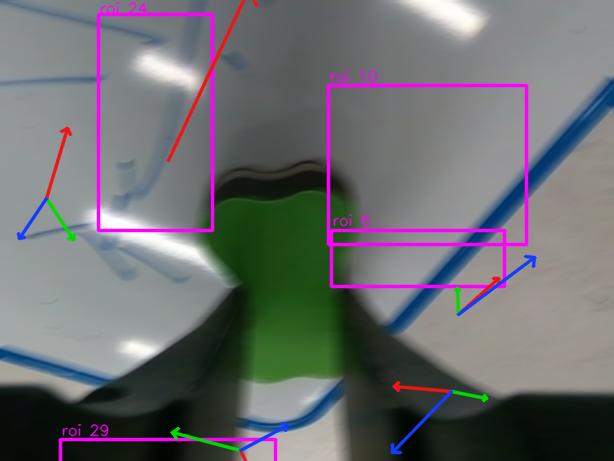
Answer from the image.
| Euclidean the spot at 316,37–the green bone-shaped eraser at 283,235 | 4.9 centimeters |
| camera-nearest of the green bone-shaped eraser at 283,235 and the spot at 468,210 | The green bone-shaped eraser at 283,235 |
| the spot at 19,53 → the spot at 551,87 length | 13.1 centimeters |
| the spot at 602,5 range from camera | 11.7 centimeters |
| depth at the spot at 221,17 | 11.5 centimeters |
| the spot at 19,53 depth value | 11.8 centimeters |
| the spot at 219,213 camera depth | 12.6 centimeters |
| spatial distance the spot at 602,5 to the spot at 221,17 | 8.8 centimeters |
